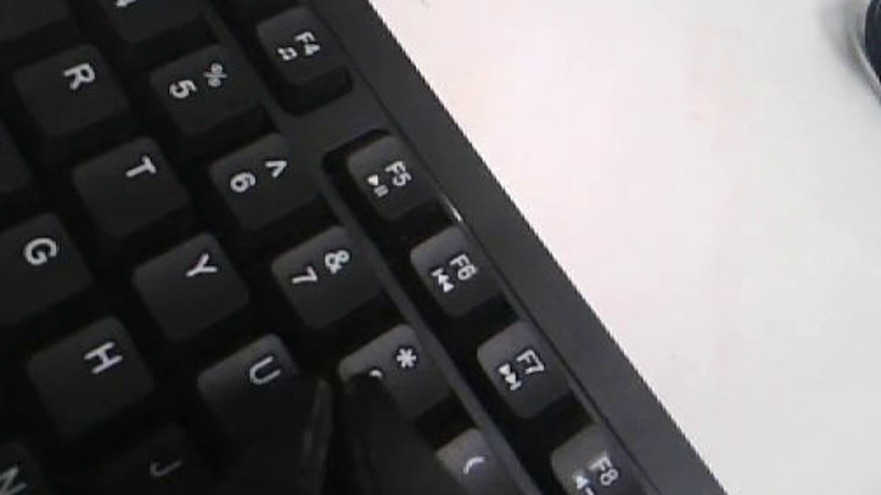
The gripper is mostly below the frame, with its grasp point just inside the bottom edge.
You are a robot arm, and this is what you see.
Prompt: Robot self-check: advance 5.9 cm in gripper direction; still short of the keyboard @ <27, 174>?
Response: No

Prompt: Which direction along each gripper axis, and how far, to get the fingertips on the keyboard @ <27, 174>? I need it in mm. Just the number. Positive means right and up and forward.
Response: -46, 37, 28

